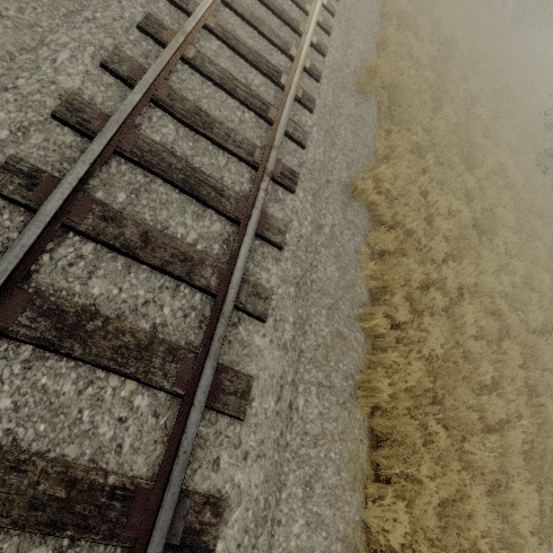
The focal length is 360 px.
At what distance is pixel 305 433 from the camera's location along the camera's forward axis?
3443 millimetres

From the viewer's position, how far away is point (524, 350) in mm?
7136

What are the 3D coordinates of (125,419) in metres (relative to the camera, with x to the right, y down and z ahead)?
(-1.09, 1.04, 2.54)

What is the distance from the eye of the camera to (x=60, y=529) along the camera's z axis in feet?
6.64

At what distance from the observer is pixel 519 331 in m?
7.56

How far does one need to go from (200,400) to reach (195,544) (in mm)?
971

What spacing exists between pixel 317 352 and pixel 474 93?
14059 millimetres

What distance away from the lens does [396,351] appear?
16.5 feet

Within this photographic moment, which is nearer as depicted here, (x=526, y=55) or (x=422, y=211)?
(x=422, y=211)

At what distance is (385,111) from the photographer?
8.71 m

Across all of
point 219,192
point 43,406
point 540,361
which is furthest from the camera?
point 540,361

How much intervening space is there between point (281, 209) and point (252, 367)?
6.95 ft

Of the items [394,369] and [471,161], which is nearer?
[394,369]

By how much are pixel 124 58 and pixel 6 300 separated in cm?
308

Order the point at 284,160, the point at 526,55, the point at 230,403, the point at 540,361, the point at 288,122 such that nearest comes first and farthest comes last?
1. the point at 230,403
2. the point at 284,160
3. the point at 288,122
4. the point at 540,361
5. the point at 526,55

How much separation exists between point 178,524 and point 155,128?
12.3 ft

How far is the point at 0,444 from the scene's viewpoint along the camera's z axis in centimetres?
212

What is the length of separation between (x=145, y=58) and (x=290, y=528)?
521cm

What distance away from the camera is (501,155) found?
11863 mm

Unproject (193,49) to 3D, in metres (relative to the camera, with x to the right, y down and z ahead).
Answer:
(-1.06, -2.90, 4.96)

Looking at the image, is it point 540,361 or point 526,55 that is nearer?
point 540,361

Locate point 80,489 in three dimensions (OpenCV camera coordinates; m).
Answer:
(-1.23, 1.34, 2.17)

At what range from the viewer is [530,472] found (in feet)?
19.1
